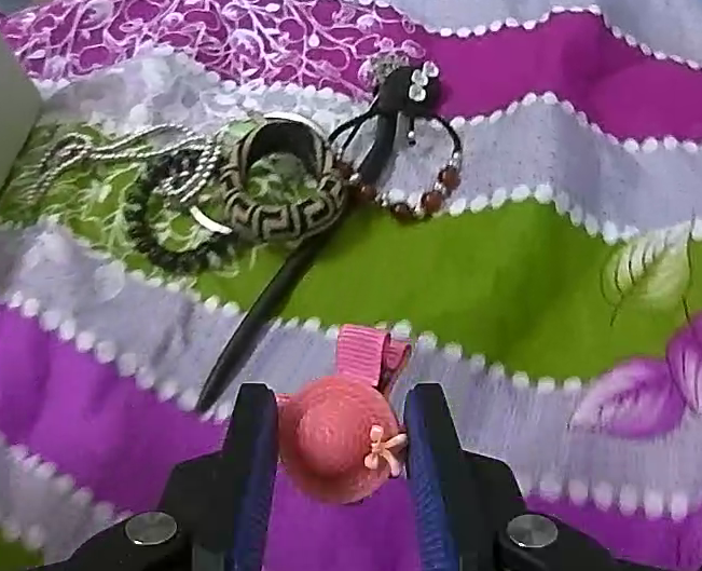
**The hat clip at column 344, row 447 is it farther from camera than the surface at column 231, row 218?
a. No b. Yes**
a

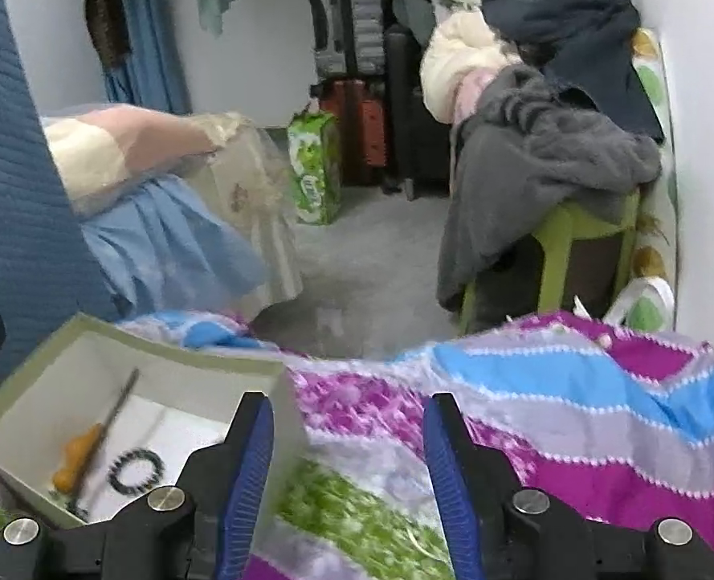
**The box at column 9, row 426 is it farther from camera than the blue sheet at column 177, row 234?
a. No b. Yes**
a

